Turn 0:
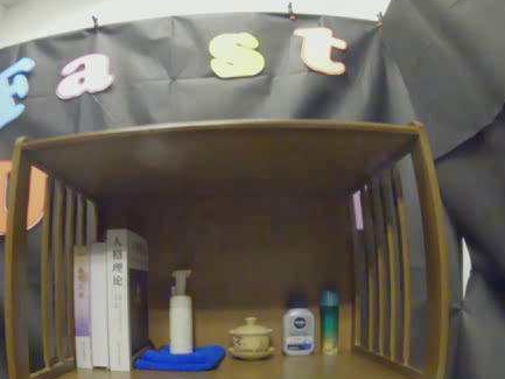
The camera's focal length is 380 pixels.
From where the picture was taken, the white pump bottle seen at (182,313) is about 66.0 centimetres away.
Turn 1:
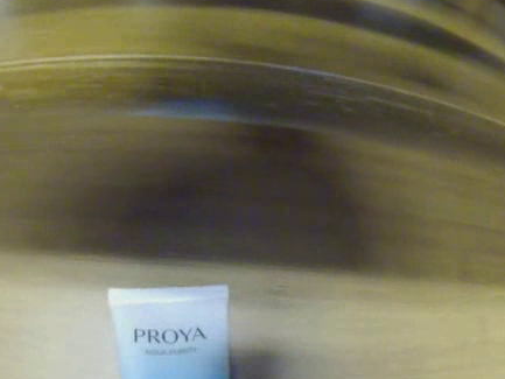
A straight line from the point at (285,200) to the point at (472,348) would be 13.6 centimetres long.
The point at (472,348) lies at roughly 15.9 centimetres from the camera.
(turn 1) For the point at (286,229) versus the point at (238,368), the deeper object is the point at (286,229).
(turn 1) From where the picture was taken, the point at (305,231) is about 17.9 centimetres away.
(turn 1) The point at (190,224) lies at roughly 16.9 centimetres from the camera.
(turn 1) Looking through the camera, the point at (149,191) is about 17.5 centimetres away.
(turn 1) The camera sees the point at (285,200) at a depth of 18.7 centimetres.
